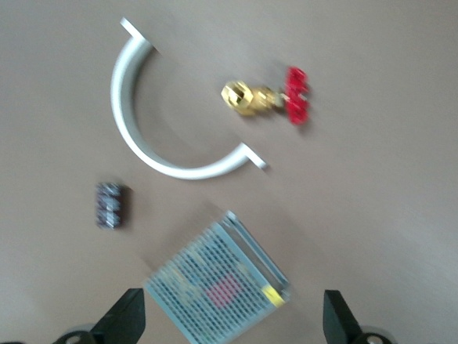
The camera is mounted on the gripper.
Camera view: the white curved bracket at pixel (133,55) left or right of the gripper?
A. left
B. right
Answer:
A
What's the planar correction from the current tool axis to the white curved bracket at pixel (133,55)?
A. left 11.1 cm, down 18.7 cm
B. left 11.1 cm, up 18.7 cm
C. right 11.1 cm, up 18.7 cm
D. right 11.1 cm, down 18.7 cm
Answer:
B
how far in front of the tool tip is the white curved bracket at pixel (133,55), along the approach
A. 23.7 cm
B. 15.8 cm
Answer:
B
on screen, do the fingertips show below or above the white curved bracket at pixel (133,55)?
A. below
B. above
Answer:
A
